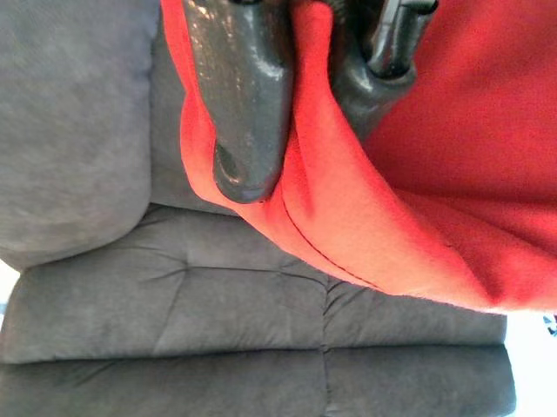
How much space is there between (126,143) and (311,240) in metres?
0.47

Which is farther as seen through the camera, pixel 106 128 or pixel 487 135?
pixel 106 128

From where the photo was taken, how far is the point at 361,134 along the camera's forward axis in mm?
62

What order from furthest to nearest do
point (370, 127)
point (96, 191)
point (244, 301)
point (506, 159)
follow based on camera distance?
point (244, 301)
point (96, 191)
point (506, 159)
point (370, 127)

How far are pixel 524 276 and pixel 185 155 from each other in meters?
0.09

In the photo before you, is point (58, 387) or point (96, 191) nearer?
point (96, 191)

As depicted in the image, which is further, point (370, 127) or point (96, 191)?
point (96, 191)

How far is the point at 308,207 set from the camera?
2.65 inches

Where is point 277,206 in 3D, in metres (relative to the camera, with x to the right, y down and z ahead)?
(-0.001, -0.001, 0.074)

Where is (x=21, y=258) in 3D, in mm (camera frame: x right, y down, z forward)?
(-498, 94, 648)

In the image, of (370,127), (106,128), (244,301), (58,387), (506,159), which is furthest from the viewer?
(244,301)

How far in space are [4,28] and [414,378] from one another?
1052mm

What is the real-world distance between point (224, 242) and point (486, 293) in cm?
75.0

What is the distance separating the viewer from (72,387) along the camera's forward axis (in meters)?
0.63

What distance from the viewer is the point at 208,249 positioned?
2.582ft

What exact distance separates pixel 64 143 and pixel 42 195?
0.378 feet

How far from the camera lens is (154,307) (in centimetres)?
72.2

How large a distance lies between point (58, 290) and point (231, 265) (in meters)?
0.35

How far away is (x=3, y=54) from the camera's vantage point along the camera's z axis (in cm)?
29.4

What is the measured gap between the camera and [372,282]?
73mm

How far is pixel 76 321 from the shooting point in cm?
65.6

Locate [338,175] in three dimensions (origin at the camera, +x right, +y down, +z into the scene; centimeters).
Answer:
(1.0, -0.6, 6.0)

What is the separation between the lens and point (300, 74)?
0.06m
